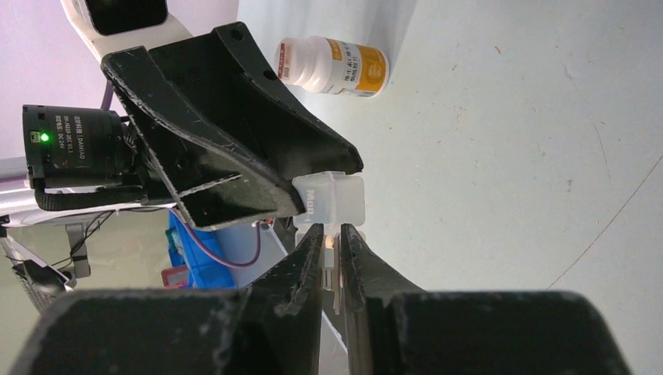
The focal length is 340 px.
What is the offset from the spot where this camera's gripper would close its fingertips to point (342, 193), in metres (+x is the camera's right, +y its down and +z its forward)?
(0.004, -0.015, 0.015)

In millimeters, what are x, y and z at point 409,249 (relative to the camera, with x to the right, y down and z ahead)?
(75, 61, 337)

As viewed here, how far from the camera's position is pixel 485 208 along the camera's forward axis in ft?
0.875

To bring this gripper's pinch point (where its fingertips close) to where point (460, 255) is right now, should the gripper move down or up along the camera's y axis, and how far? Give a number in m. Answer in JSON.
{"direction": "down", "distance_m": 0.040}

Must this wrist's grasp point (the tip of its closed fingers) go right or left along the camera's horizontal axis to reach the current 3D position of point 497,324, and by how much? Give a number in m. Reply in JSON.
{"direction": "right", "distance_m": 0.016}

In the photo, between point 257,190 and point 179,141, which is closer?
point 257,190

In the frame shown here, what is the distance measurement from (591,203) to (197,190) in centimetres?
23.6

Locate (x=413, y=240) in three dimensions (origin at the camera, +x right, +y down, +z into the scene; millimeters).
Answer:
(78, 50, 331)

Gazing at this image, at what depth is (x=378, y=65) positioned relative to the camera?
0.327 metres

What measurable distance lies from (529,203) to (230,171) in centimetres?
20.5

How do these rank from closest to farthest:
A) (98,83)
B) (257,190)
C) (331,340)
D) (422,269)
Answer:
(257,190)
(422,269)
(331,340)
(98,83)

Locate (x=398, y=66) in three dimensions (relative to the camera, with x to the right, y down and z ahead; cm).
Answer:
(6.3, -12.0, 32.7)

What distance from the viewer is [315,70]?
29.3 centimetres

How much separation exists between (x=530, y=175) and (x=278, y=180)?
18.6 cm

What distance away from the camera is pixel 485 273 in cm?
27.1

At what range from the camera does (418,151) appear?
31.6cm

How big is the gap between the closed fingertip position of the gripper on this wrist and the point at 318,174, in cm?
3.0

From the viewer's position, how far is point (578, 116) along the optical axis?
209mm

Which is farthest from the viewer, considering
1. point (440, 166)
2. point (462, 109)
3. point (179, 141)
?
point (440, 166)

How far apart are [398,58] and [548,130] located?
15.8 centimetres

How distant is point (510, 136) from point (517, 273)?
10.2 centimetres

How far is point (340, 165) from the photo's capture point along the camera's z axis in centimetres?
16.8

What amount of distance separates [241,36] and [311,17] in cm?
27.8

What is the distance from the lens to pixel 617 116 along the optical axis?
0.637 feet

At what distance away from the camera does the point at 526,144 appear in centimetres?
23.7

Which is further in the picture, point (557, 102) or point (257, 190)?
point (557, 102)
